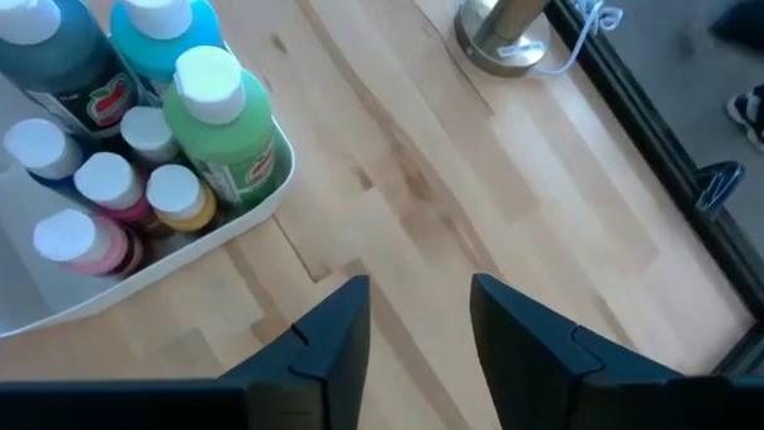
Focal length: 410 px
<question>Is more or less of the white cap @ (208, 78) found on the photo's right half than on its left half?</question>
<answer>less</answer>
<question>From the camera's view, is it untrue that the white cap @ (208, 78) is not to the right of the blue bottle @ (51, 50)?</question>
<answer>yes</answer>
